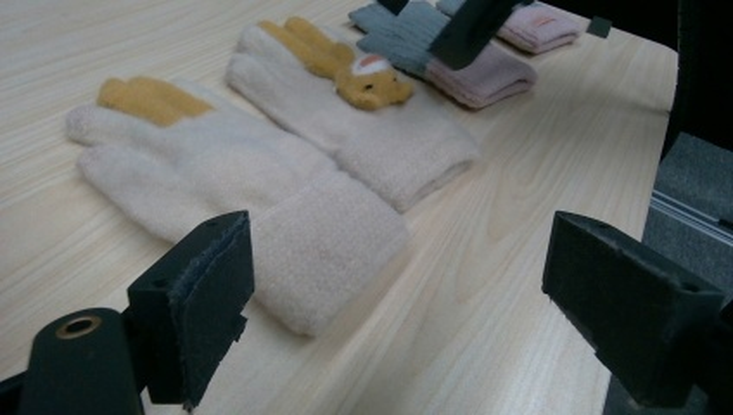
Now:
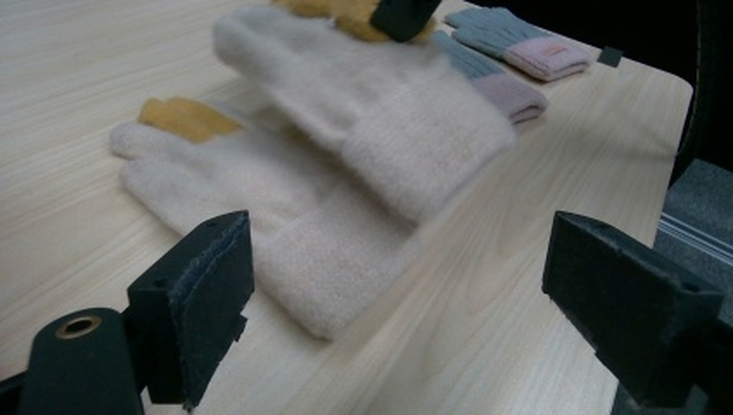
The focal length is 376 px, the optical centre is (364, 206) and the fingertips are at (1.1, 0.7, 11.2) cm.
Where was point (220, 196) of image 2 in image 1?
[188, 184]
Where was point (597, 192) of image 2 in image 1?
[588, 170]
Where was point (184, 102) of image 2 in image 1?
[148, 82]
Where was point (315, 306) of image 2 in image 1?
[294, 302]
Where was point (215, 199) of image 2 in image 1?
[182, 188]
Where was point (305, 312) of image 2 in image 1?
[283, 308]
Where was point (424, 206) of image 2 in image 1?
[399, 195]
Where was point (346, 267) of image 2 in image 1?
[327, 257]
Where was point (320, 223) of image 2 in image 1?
[299, 211]
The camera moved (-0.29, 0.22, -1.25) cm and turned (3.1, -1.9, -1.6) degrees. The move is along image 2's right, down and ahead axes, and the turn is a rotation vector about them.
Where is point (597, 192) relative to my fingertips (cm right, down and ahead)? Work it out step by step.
Same point in image 1: (588, 170)
Lens distortion: small
Corrected for the turn = (588, 170) rotated by (-3.1, 1.9, 1.6) degrees = (605, 196)
Disparity in x = 605 − 597 = 8 px, too small to triangulate
Depth ≈ 24.6 cm
Right of the camera ≈ 15.4 cm
Down from the camera ≈ -0.9 cm
Offset = (right, down, depth) − fingertips = (15.4, -0.9, 24.6) − (1.1, 0.7, 11.2) = (14.3, -1.6, 13.4) cm
Between the fingers? no
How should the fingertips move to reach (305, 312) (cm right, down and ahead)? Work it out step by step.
Same point in image 1: (283, 308)
Lens distortion: small
Corrected for the turn = (283, 308) rotated by (-3.1, 1.9, 1.6) degrees = (292, 327)
Disparity in y = 327 − 312 = 15 px
Pixels from centre = 327 − 206 = 121 px
Depth = (focal length × move down − pixels from centre × move ahead) / disparity = (376 × 0.22 − 121 × (-1.25)) / 15 = (82.72 − (-151.25)) / 15 = 233.97 / 15 = 15.6 cm
Right of the camera = (x − centre x) × depth / focal length = (305 − 364) × 15.6 / 376 = -2.4 cm
Down from the camera = (y − centre y) × depth / focal length = (312 − 206) × 15.6 / 376 = 4.4 cm
Offset = (right, down, depth) − fingertips = (-2.4, 4.4, 15.6) − (1.1, 0.7, 11.2) = (-3.5, 3.7, 4.4) cm
Between the fingers? no
